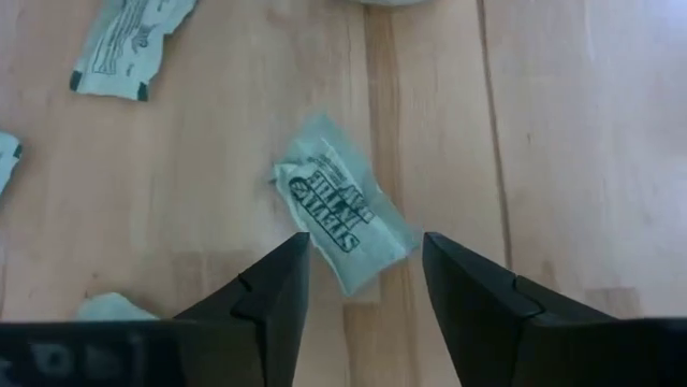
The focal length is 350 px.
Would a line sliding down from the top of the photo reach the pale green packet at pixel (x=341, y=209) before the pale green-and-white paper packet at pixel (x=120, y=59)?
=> no
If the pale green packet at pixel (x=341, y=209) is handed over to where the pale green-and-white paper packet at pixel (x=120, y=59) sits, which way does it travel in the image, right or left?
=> left
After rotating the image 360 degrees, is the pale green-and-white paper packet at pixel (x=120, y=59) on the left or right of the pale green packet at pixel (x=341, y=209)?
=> left
